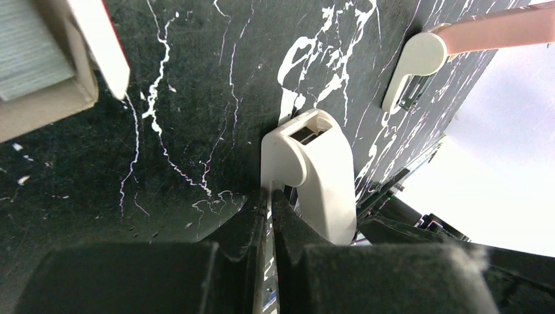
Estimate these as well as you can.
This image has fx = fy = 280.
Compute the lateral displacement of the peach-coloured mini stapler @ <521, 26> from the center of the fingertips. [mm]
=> right: 123 mm
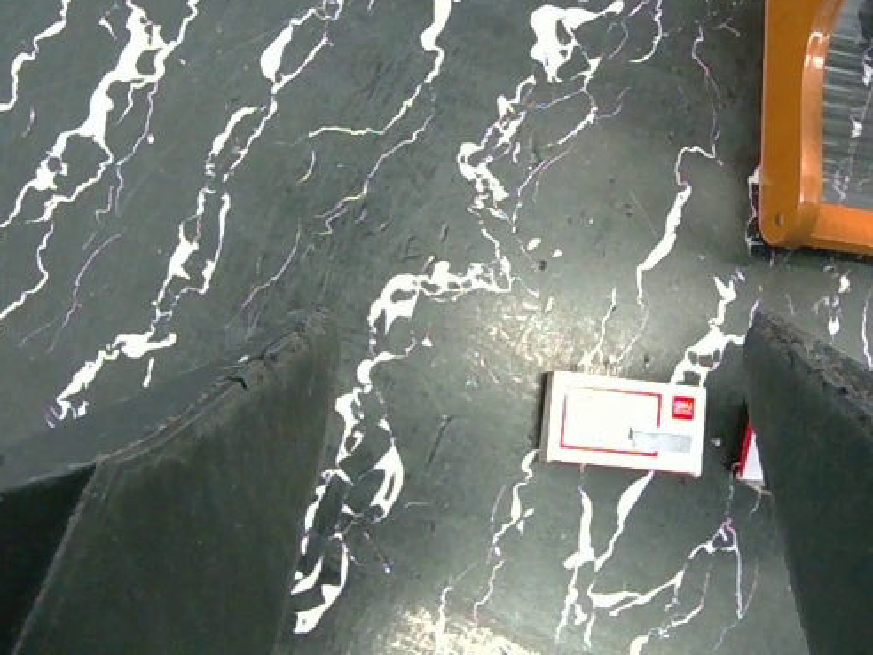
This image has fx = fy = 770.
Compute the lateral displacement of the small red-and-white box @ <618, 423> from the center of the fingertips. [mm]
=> right: 31 mm
